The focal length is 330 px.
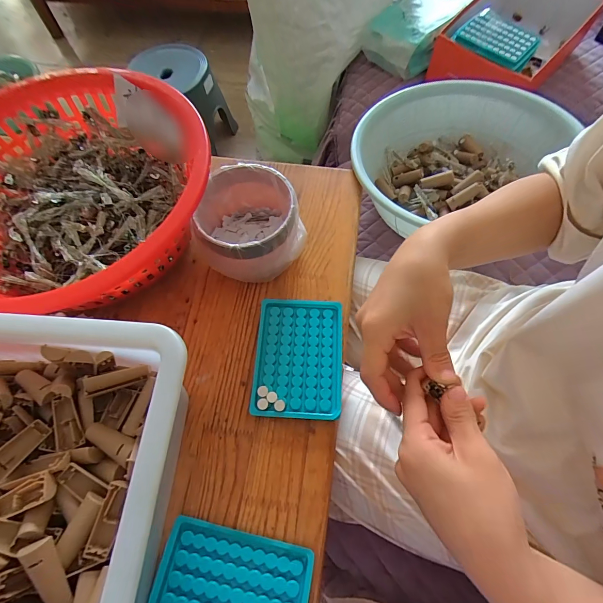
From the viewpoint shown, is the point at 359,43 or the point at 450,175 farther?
the point at 359,43

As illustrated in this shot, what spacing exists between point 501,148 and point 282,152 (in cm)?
65.7

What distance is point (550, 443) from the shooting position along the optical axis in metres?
0.277

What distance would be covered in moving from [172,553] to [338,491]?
0.177 metres

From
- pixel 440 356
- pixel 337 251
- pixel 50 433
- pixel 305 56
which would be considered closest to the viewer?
pixel 440 356

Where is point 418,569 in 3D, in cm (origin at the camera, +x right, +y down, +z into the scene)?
(13.4, 30.6, 38.2)

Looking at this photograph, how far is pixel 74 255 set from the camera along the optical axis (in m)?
0.359

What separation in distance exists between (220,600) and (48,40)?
8.178 ft

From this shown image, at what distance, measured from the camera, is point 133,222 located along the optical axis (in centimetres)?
38.9

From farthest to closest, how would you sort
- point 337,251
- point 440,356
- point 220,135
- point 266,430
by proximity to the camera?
1. point 220,135
2. point 337,251
3. point 266,430
4. point 440,356

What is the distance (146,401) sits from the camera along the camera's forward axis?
289 millimetres

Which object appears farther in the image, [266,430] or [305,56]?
[305,56]

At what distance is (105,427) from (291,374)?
0.179 metres

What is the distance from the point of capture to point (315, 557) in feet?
0.995

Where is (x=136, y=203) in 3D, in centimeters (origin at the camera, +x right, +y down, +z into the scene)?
(-19.9, -11.8, 40.2)

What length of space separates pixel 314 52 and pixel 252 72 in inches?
13.53

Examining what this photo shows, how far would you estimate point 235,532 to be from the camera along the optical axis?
0.310m

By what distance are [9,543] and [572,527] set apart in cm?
42.2

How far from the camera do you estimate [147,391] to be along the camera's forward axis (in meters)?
0.293

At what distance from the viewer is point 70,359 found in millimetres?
282

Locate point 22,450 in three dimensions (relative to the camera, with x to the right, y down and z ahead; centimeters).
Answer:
(-22.5, 12.0, 27.0)

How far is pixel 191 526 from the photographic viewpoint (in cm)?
31.2
